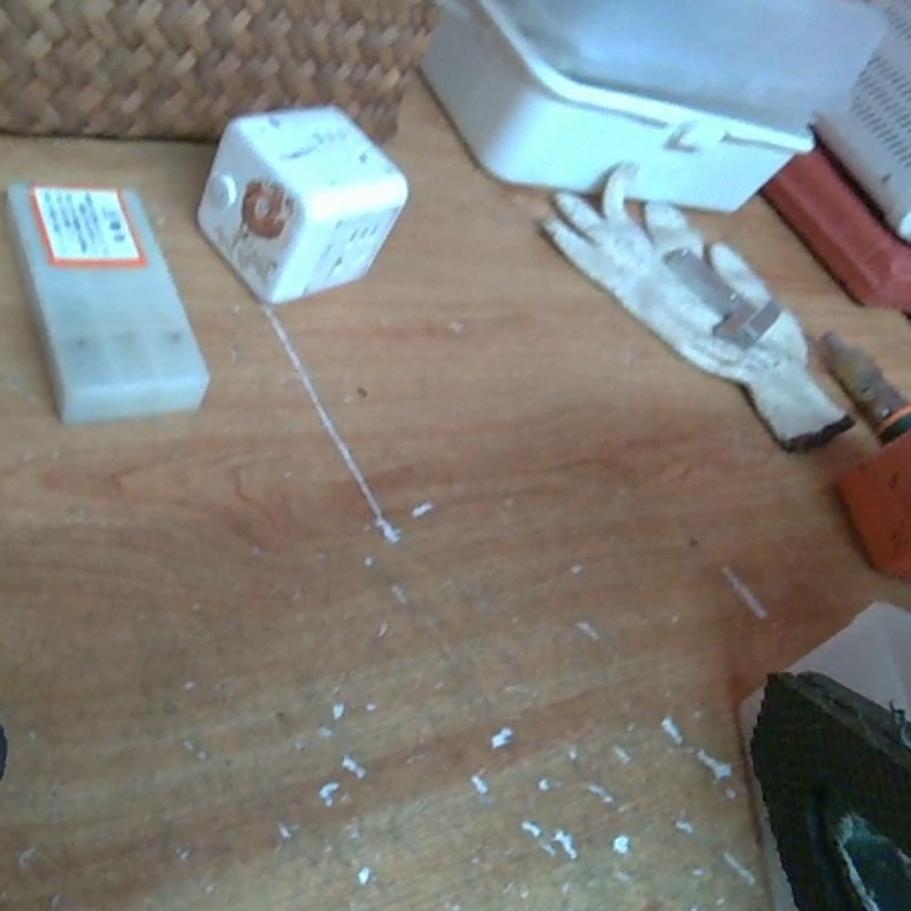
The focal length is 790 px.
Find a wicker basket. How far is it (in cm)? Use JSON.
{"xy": [73, 29], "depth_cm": 29.0}
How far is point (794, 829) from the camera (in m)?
0.086
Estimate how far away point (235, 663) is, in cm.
23.1
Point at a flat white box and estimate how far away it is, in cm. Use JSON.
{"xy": [104, 300], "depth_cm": 26.9}
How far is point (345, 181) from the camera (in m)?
0.299
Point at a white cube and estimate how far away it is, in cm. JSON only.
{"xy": [302, 203], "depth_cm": 28.7}
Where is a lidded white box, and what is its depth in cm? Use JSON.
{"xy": [640, 41], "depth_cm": 42.0}
